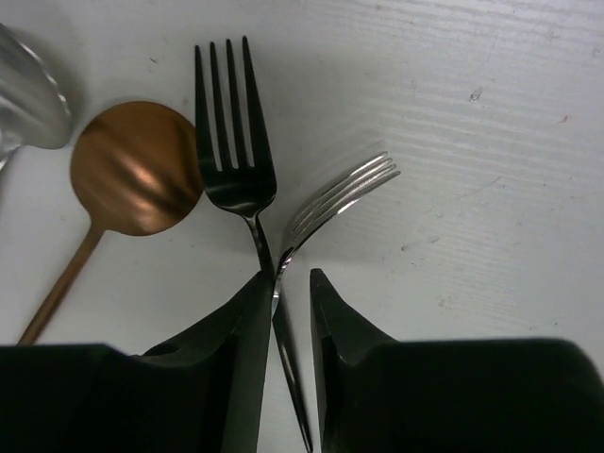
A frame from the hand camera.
Input: For this photo, is point (588,109) or point (167,268) closer to the camera?
Output: point (588,109)
Input: Identify the one closer to the camera: point (220,411) or point (575,167).
Output: point (220,411)
Input: From the camera, how far is point (94,159)? Report lengths in inches.
Output: 5
Input: Straight-line distance, point (220,411) to point (575,167)? Report lengths in inches.
Output: 6
Input: depth of point (25,128)
Report lengths in inches.
Output: 5
Input: Q: distance between point (25,128) and point (94,159)? Report lengths in inches.
Output: 1
